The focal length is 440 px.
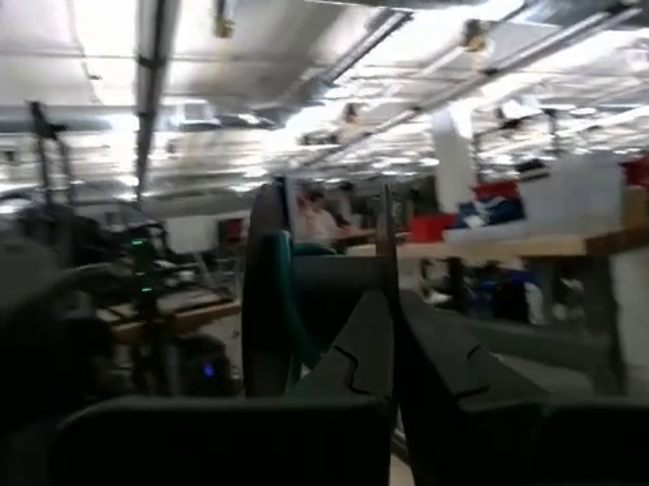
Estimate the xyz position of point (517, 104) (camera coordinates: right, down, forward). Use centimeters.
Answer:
(229.4, -164.8, 505.2)

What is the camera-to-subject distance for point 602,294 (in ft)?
3.79

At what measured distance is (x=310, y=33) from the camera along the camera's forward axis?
4.03 metres

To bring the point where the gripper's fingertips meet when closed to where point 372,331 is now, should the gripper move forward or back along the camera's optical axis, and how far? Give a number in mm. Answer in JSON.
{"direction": "back", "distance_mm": 30}

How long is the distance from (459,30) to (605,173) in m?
3.45

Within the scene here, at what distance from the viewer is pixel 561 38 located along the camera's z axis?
3984 millimetres

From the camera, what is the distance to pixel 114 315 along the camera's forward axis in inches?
93.10

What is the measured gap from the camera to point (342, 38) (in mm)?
4173

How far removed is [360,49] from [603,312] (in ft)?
12.43

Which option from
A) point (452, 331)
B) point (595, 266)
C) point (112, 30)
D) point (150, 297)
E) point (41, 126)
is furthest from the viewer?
point (112, 30)

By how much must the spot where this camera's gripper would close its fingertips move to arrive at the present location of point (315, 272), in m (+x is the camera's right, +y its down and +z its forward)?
(-0.018, -0.010, 0.013)

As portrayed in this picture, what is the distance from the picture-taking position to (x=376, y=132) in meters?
5.67

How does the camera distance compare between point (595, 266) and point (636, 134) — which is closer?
point (595, 266)

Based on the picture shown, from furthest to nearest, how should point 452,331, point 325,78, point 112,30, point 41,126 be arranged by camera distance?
point 325,78, point 112,30, point 41,126, point 452,331

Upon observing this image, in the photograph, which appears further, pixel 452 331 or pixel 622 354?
pixel 622 354

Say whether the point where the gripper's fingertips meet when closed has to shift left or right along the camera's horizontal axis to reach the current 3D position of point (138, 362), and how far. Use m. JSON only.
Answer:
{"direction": "left", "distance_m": 0.972}

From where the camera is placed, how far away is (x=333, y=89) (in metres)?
5.06

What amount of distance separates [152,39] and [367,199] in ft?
11.20

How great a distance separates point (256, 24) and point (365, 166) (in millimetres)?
2442

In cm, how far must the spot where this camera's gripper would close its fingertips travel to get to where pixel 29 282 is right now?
15.2

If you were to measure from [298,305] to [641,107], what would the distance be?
649.0 cm

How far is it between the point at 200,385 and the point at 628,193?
7.983 feet

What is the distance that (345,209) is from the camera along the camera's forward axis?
5.57 meters

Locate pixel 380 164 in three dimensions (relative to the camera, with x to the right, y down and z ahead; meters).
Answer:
(0.752, -1.051, 5.772)

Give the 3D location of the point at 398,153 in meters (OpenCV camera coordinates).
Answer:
(0.977, -1.186, 5.714)

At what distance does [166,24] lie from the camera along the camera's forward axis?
2444mm
